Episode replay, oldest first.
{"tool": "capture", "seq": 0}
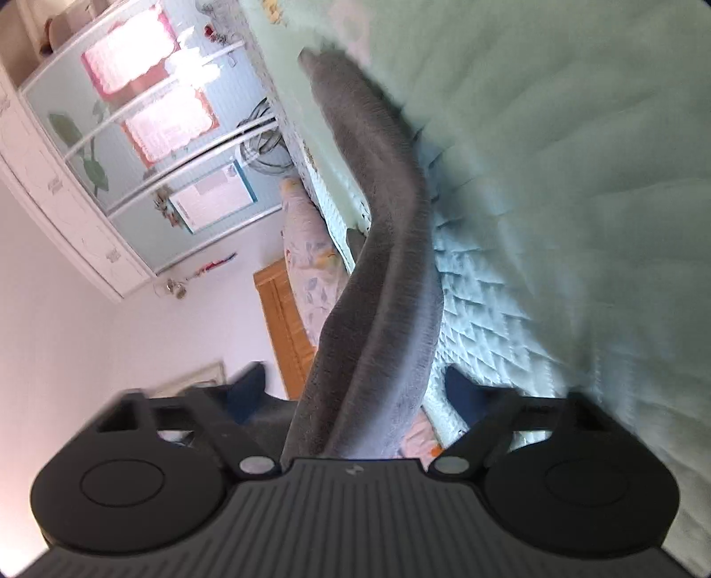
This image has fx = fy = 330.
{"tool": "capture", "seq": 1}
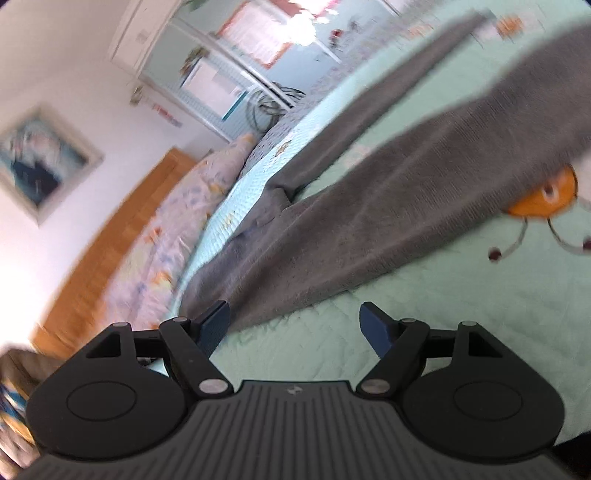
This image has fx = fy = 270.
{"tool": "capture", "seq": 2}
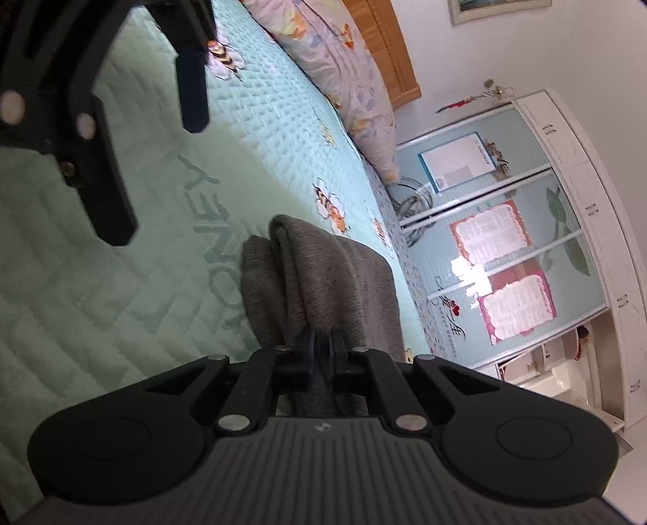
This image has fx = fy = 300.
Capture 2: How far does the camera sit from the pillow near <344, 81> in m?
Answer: 0.91
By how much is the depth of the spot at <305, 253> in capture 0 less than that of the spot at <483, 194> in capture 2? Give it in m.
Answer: 0.98
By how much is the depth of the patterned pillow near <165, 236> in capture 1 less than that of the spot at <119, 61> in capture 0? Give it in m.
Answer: 0.23
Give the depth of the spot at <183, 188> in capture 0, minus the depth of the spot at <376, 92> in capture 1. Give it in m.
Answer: 1.81
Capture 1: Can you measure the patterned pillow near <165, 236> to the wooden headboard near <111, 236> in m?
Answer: 0.59
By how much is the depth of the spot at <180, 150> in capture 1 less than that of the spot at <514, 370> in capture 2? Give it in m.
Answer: 0.33
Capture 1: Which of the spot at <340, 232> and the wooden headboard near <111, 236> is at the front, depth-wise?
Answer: spot at <340, 232>
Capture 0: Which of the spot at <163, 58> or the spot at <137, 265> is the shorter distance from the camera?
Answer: spot at <163, 58>
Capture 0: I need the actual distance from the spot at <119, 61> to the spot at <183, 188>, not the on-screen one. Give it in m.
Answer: 1.15
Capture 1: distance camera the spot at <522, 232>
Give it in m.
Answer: 0.12
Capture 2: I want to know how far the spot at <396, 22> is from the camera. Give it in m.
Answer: 1.17
